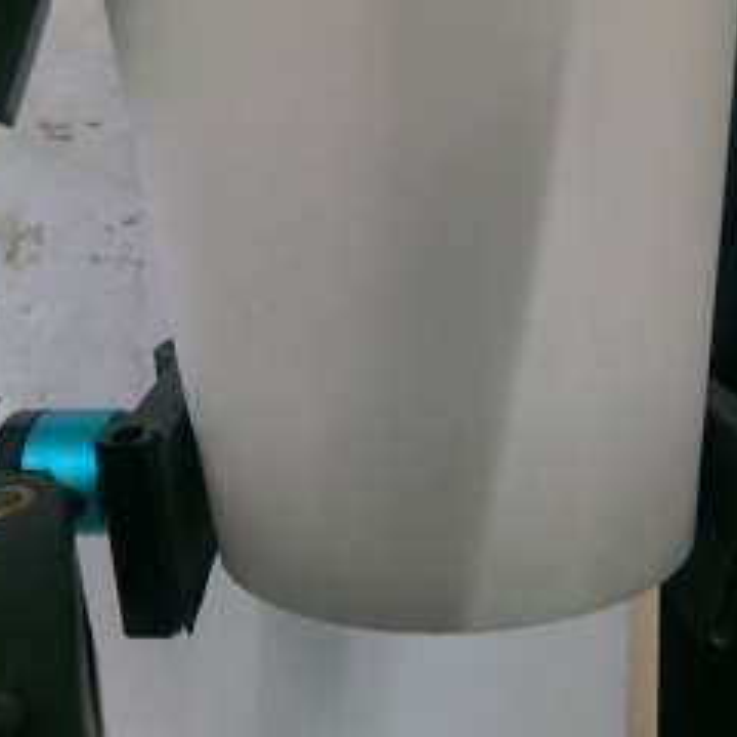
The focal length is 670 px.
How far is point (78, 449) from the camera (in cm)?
7.3
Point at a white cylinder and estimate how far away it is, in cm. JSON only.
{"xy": [431, 164], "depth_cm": 5.5}
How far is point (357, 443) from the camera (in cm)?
6.4
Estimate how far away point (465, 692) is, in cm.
19.3
